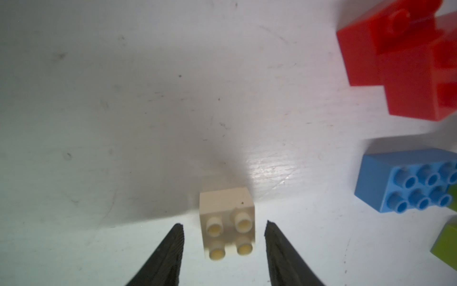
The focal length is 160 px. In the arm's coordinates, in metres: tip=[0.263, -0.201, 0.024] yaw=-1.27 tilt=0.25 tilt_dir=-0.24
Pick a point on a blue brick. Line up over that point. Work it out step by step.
Blue brick: pixel (405, 180)
Spot straight below the gripper: (226, 231)
Error right in the picture ≈ 0.106 m
Error up in the picture ≈ 0.027 m
Picture right, in the arm's axes = (cos(yaw), sin(yaw)) = (cos(-1.27), sin(-1.27)) = (0.296, -0.955)
Picture up, in the arm's axes = (-sin(yaw), cos(yaw)) = (0.955, 0.296)
Move = error right * picture right + error up * picture up = 0.106 * (0.296, -0.955) + 0.027 * (0.955, 0.296) = (0.057, -0.093) m
Goal = tip + move = (0.263, -0.201) + (0.057, -0.093) = (0.320, -0.294) m
Distance to move = sqrt(0.057^2 + (-0.093)^2) = 0.109 m
Lined up already (within 0.02 m)? 0.109 >= 0.02, so no
